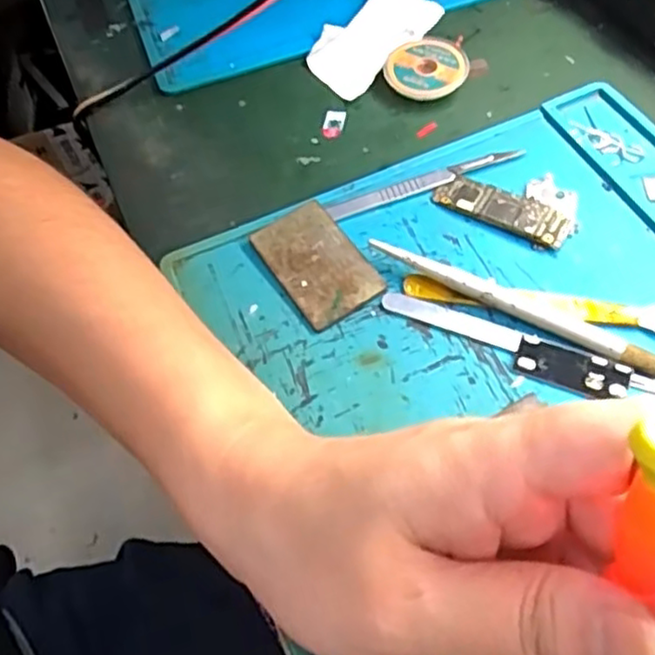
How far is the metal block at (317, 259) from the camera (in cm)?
30.4
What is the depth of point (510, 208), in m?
0.317
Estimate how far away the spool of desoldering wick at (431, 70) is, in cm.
37.4
